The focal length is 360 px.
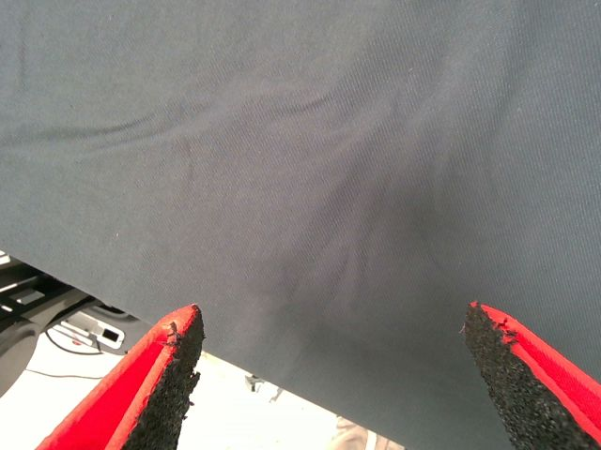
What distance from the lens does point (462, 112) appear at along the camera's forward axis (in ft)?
0.456

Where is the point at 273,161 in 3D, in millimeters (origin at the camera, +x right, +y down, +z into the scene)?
(-12, -29, 151)

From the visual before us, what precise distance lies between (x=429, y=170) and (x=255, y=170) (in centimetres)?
7.2

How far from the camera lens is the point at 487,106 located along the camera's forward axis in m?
0.138

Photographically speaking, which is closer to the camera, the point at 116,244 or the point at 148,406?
the point at 148,406

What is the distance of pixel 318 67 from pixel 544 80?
3.32 inches

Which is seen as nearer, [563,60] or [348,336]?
[563,60]

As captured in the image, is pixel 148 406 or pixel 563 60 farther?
pixel 563 60

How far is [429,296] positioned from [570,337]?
0.229 ft

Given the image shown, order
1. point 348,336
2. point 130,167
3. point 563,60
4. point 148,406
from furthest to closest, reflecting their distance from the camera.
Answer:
point 348,336 → point 130,167 → point 563,60 → point 148,406

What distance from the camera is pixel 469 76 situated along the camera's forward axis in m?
0.135

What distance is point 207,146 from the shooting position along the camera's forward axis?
5.95 inches

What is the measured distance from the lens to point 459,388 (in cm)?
18.1

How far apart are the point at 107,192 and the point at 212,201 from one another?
0.048 metres

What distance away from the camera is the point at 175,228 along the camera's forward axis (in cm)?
16.4

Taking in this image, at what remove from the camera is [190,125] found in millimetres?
149

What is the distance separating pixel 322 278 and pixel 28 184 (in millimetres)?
141

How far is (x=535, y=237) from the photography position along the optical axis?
153 millimetres

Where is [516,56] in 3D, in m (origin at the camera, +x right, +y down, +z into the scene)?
(0.079, -0.064, 0.131)

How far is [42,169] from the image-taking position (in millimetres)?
160

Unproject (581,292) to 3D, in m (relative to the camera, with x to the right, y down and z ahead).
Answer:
(0.124, 0.027, 0.159)

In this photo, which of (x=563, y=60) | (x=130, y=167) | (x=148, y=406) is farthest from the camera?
(x=130, y=167)

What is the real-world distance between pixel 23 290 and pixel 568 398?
0.728 meters
